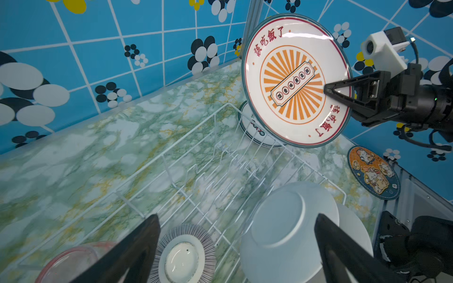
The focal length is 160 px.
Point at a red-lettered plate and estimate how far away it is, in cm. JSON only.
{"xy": [295, 59], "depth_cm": 27.0}
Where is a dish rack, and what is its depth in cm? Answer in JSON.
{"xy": [205, 184], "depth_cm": 39.7}
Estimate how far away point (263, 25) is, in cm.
24.5
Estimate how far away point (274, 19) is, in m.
0.249
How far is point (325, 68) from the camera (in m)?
0.277
